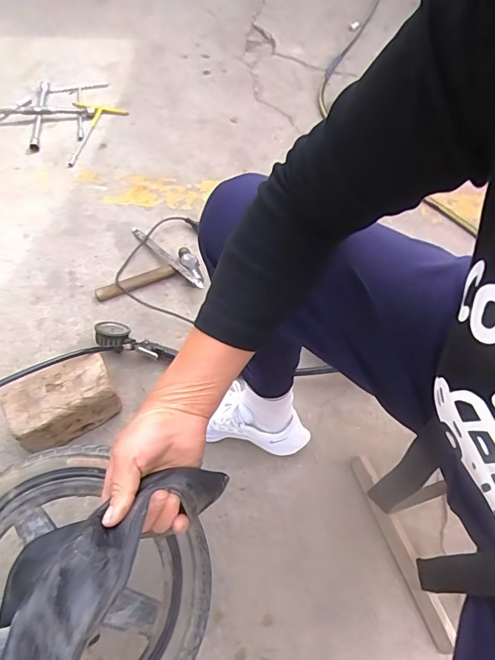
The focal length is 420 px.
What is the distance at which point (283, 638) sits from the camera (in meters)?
0.640

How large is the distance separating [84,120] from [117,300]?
2.226 ft

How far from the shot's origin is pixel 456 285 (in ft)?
1.465

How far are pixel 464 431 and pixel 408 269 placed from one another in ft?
0.792

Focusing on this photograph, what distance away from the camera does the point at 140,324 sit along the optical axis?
0.937 metres

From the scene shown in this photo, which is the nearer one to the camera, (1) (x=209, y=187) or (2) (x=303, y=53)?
(1) (x=209, y=187)

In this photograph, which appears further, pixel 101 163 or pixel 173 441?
pixel 101 163

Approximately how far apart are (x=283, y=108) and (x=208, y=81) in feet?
0.902

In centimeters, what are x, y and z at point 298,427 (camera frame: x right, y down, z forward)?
(8.7, 17.7, 75.9)

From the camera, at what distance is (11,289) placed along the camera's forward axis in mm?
951

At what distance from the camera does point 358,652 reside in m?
0.637

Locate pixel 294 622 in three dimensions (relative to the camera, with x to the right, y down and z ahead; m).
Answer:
(0.072, 0.465, 0.652)

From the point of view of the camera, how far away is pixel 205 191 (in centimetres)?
122.0

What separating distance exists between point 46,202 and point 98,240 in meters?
0.194

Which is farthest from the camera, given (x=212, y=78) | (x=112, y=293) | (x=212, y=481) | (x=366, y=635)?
(x=212, y=78)

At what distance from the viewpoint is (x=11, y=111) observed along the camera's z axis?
124.9 centimetres

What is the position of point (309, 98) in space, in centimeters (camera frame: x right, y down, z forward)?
(19.9, -77.2, 147.0)

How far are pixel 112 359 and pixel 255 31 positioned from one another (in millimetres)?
1488

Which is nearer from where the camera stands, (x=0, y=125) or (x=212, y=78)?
(x=0, y=125)

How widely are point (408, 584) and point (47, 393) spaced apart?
68.8 centimetres

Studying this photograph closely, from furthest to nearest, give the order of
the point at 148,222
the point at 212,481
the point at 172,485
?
the point at 148,222 > the point at 212,481 > the point at 172,485

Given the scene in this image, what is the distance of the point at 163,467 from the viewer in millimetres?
374

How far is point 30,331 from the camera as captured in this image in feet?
2.931
